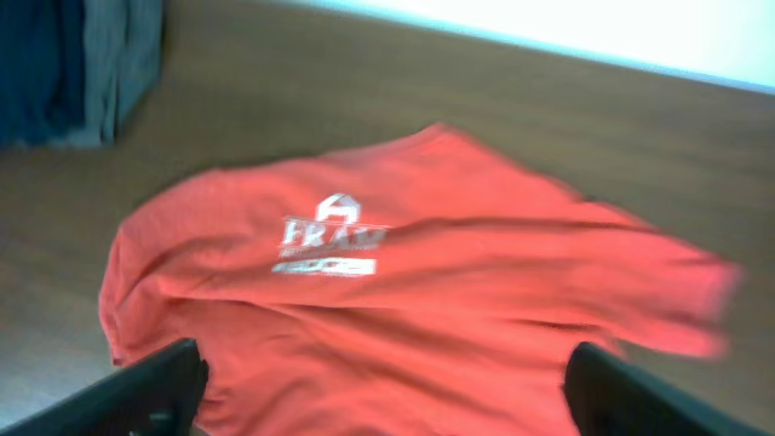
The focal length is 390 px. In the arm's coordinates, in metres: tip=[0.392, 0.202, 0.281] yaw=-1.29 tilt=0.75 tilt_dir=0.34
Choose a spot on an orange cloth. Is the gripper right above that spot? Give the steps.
Orange cloth: pixel (389, 277)
Where the gripper would land: (399, 350)
Error right in the picture ≈ -0.010 m
Error up in the picture ≈ 0.066 m
Picture right, in the arm's axes = (cos(yaw), sin(yaw)) = (cos(-1.29), sin(-1.29)) = (0.277, -0.961)
Picture up, in the arm's axes = (-sin(yaw), cos(yaw)) = (0.961, 0.277)
Move = error right * picture right + error up * picture up = -0.010 * (0.277, -0.961) + 0.066 * (0.961, 0.277) = (0.061, 0.028) m
New position = tip + move = (0.392, 0.202) + (0.061, 0.028) = (0.453, 0.230) m
Distance to move = sqrt(0.061^2 + 0.028^2) = 0.067 m
Lined up (within 0.02 m)? 0.067 >= 0.02, so no
